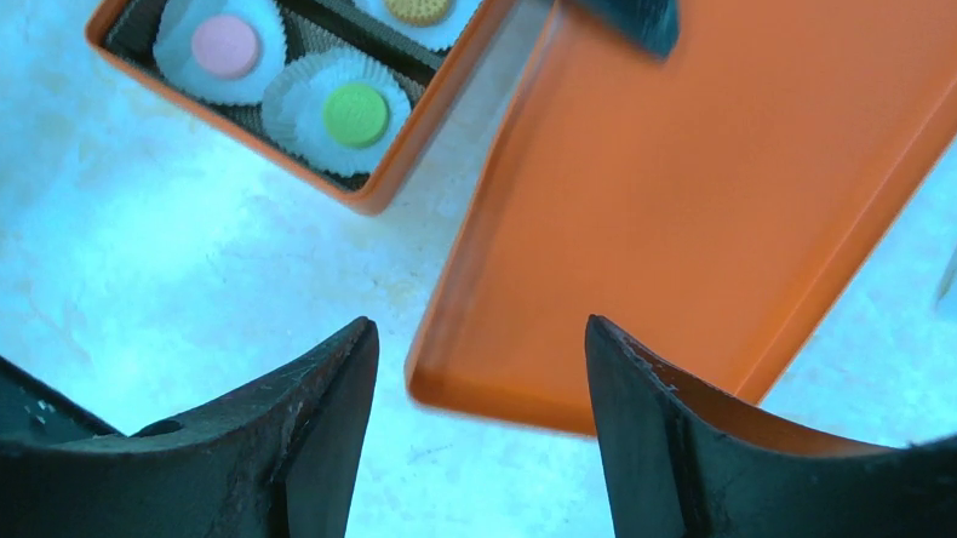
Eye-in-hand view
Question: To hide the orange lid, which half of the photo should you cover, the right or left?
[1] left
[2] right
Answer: [2]

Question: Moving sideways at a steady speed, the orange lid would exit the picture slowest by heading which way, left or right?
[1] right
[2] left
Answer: [2]

